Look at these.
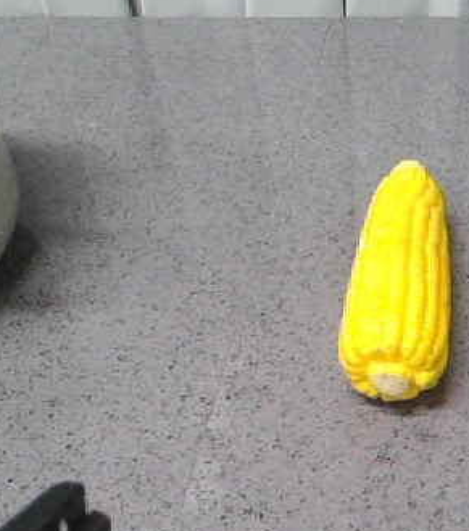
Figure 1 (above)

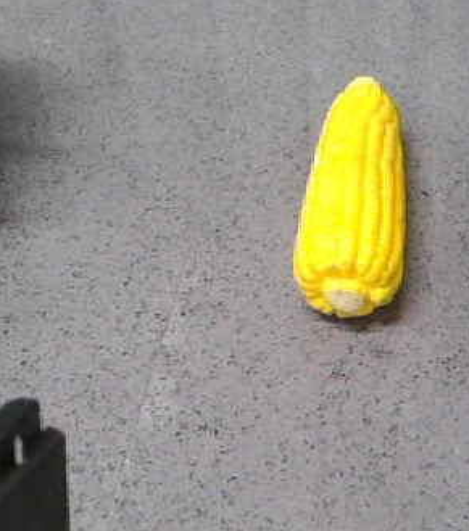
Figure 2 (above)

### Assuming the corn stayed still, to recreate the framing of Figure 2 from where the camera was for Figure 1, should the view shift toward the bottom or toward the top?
Toward the bottom

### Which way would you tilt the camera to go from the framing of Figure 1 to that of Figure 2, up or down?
Down

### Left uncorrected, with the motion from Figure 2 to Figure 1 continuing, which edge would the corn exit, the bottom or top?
Bottom

